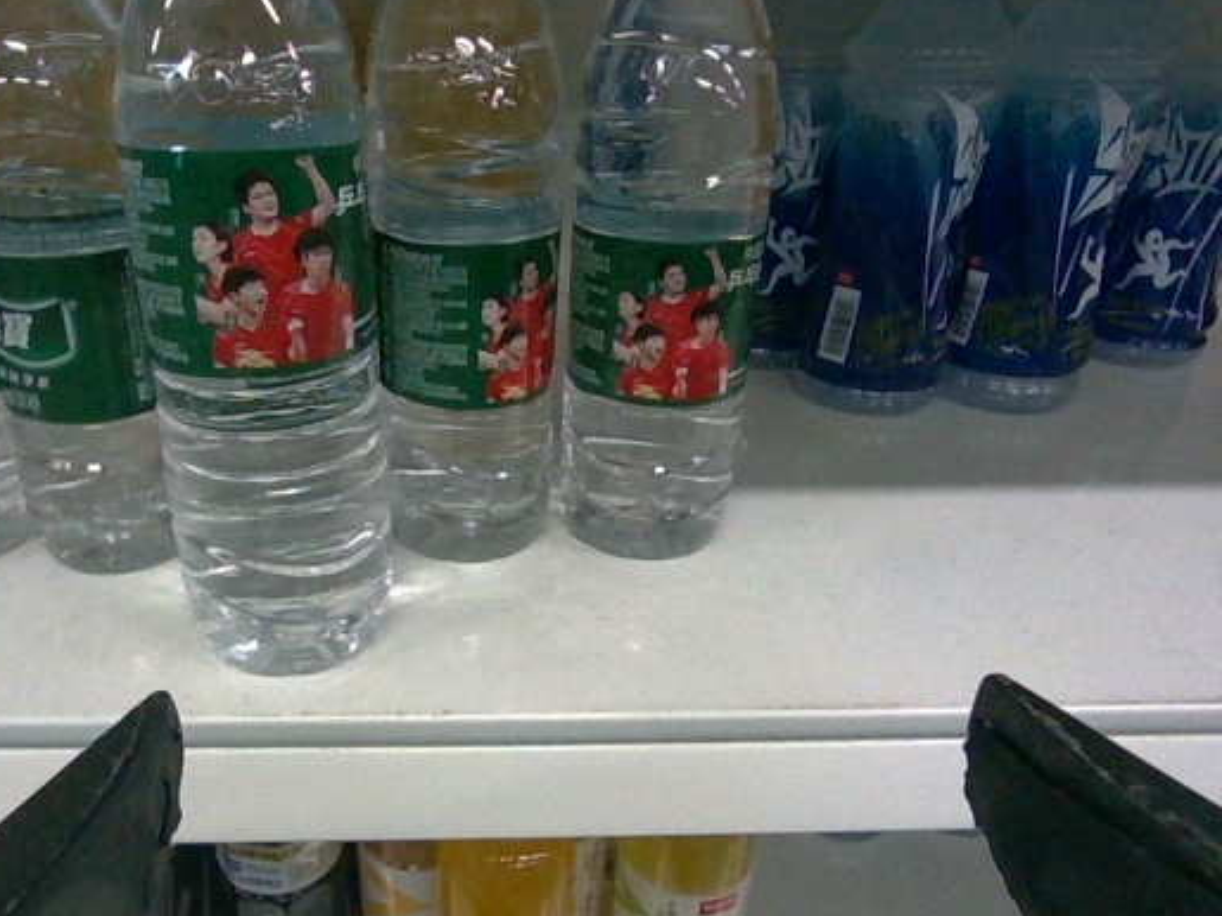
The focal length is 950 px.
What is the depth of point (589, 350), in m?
0.313
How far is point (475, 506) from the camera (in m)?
0.333
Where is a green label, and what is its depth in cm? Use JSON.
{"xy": [660, 316], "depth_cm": 29.6}
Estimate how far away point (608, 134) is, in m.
0.282
